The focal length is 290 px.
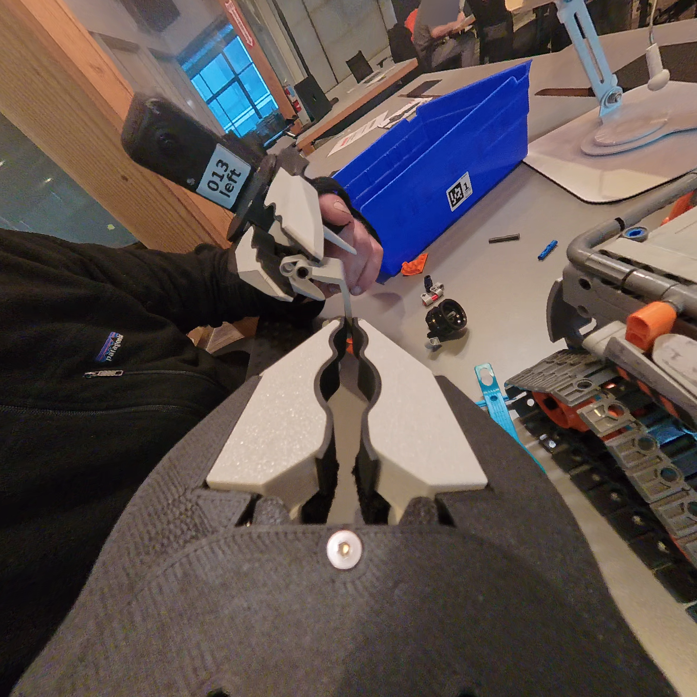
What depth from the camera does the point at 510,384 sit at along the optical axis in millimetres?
176

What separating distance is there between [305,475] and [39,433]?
27.5 cm

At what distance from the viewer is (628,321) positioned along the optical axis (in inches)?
3.82

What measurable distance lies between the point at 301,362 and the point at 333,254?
0.488ft

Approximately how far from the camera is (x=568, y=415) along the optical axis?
0.524 ft

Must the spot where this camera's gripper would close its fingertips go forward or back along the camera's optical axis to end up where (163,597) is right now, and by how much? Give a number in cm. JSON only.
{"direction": "back", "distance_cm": 10.9}

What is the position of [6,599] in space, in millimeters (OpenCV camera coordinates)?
(-216, 158, 184)

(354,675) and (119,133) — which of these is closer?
(354,675)

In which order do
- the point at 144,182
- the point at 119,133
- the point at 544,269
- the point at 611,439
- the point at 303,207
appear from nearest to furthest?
the point at 611,439 → the point at 303,207 → the point at 544,269 → the point at 119,133 → the point at 144,182

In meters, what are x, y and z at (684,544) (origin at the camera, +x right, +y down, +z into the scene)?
(0.113, 0.066, 0.098)

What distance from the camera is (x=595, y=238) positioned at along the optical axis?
12.3 cm

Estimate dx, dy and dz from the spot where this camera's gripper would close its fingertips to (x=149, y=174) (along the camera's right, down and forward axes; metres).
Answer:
(-0.425, -0.357, 0.472)

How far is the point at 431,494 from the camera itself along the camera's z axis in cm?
6.3

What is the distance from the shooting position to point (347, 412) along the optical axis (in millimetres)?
282

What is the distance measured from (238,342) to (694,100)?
82.5 centimetres

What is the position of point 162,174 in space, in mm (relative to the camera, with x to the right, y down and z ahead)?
(-131, -123, 207)

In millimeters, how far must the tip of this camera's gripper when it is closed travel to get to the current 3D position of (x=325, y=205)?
90

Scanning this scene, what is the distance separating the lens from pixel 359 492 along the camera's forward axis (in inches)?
8.81

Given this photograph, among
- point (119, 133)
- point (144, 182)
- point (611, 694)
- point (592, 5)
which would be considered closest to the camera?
point (611, 694)

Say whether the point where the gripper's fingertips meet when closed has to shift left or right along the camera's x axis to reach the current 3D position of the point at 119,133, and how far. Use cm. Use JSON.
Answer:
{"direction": "left", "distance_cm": 45.0}

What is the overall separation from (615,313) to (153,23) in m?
6.674

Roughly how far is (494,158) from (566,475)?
1.282ft

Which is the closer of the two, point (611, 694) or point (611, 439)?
point (611, 694)

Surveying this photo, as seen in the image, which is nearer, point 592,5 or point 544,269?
point 544,269

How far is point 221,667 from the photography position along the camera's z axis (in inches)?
1.50

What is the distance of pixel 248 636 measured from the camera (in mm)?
40

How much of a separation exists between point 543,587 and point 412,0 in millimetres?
6550
